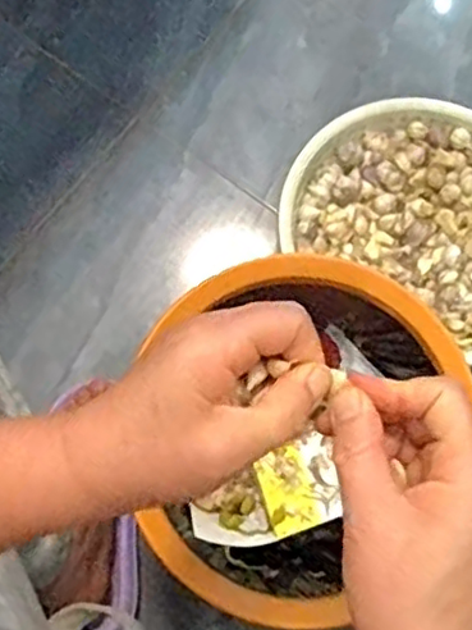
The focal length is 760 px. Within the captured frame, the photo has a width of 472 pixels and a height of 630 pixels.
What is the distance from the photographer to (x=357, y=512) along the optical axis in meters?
0.317

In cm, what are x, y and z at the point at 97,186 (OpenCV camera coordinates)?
(-16.6, -15.5, 91.6)

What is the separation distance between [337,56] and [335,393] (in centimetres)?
70.2

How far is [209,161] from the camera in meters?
0.909

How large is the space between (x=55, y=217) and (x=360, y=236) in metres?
0.361

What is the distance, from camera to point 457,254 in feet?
2.619

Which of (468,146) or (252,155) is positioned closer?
(468,146)

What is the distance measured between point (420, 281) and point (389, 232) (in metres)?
0.067

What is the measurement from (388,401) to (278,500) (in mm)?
331

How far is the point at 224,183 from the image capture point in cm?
89.9

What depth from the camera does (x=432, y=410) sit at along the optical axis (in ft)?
1.061

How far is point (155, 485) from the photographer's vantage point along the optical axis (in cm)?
32.6

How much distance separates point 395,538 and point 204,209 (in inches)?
25.11

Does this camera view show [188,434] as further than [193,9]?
No

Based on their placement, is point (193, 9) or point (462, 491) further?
point (193, 9)

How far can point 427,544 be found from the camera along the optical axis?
30.5 centimetres

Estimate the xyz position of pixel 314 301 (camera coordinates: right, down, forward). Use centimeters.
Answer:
(6.9, -1.3, 67.7)

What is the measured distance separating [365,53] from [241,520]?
600 millimetres

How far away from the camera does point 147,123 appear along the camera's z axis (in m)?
0.930

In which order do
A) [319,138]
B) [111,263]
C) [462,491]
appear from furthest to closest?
[111,263] > [319,138] > [462,491]

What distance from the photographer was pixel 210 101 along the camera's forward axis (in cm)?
93.0

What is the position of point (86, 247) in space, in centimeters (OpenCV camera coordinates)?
(-17.5, -8.0, 90.0)

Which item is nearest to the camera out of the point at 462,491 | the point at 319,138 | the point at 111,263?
the point at 462,491
